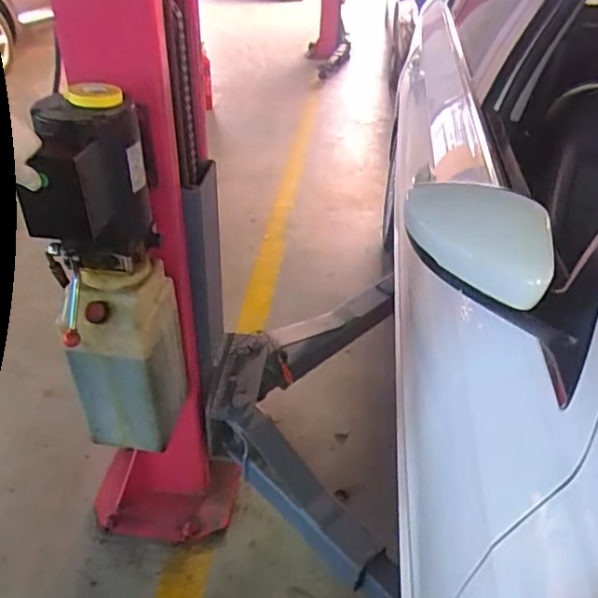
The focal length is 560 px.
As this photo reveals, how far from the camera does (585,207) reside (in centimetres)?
142.8

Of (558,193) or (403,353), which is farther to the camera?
(403,353)

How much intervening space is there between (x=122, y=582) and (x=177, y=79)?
127.4cm

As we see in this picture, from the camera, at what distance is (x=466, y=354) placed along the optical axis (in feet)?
5.95

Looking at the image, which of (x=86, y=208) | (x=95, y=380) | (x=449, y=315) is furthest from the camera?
(x=449, y=315)

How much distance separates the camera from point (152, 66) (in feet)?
3.46

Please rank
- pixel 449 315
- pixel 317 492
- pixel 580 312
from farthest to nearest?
pixel 449 315 > pixel 317 492 > pixel 580 312

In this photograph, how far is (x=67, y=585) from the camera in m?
1.49

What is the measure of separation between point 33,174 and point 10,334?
4.827 ft

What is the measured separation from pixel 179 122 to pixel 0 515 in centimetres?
126.1

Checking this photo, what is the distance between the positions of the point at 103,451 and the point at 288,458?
2.491ft

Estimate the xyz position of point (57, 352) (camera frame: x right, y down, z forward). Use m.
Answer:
(-0.879, 0.195, 2.047)

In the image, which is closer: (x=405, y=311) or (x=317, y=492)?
(x=317, y=492)

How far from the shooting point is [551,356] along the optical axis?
2.190 ft

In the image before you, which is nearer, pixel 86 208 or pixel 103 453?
pixel 86 208

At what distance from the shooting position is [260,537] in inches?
62.63

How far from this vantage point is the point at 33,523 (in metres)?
1.62

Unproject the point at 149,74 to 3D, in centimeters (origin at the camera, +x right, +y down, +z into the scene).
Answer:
(-28.4, -42.5, 106.8)

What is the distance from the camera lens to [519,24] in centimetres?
135.4

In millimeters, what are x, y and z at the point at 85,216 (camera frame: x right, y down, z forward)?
(-305, -118, 803)

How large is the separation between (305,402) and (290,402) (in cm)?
6.6

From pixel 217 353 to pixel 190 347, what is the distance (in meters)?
0.12

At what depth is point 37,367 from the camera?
6.488 ft
